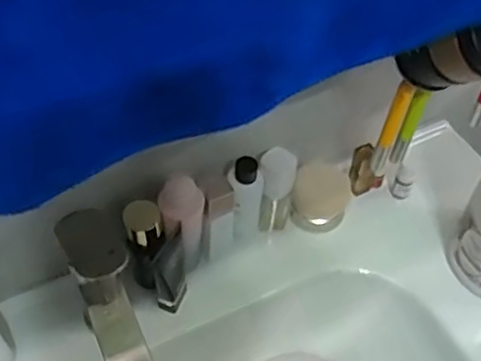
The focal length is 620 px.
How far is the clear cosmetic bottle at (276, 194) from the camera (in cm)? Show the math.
Endpoints: (278, 146), (278, 230)
Real span: about 9.4 cm
Apparent span = 230 - 146 = 84 px
Distance = focal length * real span / apparent span = 620 * 9.4 / 84 = 69.4 cm
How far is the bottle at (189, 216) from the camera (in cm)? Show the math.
Endpoints: (170, 178), (196, 264)
Real span: about 9.6 cm
Apparent span = sqrt((196 - 170)^2 + (264 - 178)^2) = 90 px
Distance = focal length * real span / apparent span = 620 * 9.6 / 90 = 66.1 cm
